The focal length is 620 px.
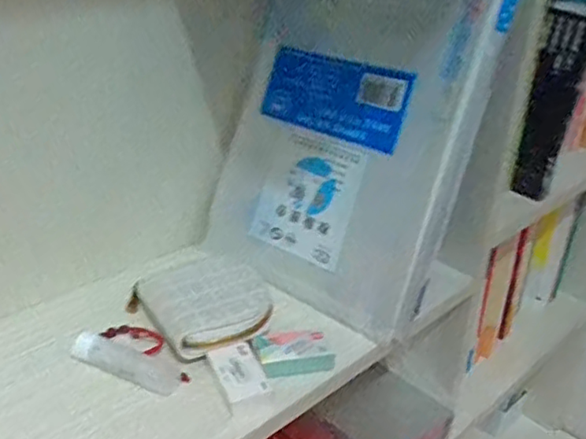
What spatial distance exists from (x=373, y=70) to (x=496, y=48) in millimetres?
99

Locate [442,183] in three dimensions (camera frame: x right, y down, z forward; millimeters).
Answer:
(109, -26, 452)

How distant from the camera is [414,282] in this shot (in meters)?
0.48

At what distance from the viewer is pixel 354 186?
499 mm

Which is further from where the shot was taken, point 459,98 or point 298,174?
point 298,174

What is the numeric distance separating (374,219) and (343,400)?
225mm

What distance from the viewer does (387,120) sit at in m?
0.47

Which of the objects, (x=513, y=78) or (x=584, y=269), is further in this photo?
(x=584, y=269)

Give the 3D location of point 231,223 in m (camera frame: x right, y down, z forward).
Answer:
(-0.057, 0.003, 0.568)

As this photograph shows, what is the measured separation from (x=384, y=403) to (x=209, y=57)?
0.39 meters

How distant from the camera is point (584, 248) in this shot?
0.83 metres

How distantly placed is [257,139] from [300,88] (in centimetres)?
6.2

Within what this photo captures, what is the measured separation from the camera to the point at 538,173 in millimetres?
607

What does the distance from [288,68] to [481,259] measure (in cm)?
29.8

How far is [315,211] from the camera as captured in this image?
524mm

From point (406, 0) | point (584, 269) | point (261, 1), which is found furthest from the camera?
point (584, 269)

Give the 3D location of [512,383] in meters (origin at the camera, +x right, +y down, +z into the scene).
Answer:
(0.366, 0.274, 1.035)

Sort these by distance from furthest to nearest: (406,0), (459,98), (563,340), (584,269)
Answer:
(563,340) → (584,269) → (406,0) → (459,98)

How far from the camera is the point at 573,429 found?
1020 millimetres

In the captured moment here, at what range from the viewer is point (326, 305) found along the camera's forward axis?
1.692 ft

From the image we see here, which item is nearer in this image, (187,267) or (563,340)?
(187,267)

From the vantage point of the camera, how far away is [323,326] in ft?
1.69

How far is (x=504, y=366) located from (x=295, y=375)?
2.175 feet
